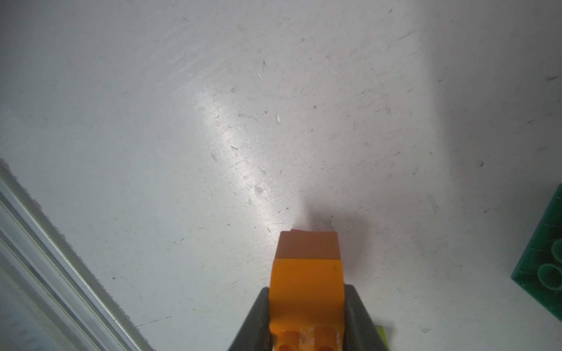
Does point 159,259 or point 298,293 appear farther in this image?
point 159,259

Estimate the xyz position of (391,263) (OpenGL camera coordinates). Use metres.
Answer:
(0.067, -0.051, -0.134)

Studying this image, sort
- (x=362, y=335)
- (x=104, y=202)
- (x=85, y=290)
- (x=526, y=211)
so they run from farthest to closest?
(x=85, y=290) → (x=104, y=202) → (x=526, y=211) → (x=362, y=335)

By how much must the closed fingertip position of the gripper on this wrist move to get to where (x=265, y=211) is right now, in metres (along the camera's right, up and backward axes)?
(-0.024, 0.033, -0.038)

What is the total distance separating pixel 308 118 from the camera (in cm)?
11.3

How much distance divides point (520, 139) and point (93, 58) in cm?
24.4

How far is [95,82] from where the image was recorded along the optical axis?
12.0 centimetres

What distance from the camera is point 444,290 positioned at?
0.447 feet

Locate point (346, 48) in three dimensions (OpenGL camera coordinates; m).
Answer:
(0.027, 0.065, -0.101)

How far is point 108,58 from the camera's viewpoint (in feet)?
0.377

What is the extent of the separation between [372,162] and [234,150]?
0.276 ft

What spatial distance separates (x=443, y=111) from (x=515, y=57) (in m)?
0.036

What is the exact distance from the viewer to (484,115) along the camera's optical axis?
0.104 metres

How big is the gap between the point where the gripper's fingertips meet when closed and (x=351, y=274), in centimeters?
5.9

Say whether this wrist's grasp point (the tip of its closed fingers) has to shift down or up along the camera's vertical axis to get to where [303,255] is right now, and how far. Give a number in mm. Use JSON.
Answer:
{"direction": "up", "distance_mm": 20}

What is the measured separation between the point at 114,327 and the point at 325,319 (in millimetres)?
220

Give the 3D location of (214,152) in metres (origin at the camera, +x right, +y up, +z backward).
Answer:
(-0.050, 0.018, -0.125)

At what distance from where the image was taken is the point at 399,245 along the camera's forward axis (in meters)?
0.130

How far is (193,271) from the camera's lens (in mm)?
154

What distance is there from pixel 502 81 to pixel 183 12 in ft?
0.550

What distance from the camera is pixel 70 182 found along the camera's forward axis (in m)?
0.142

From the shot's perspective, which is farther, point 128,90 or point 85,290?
point 85,290

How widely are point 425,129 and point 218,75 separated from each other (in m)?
0.119

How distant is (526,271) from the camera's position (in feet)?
0.410

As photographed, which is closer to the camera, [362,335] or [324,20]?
[362,335]

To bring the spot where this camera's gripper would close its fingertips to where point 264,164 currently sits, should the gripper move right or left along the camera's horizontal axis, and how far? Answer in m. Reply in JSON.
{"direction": "left", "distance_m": 0.023}

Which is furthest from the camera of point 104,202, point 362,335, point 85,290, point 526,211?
point 85,290
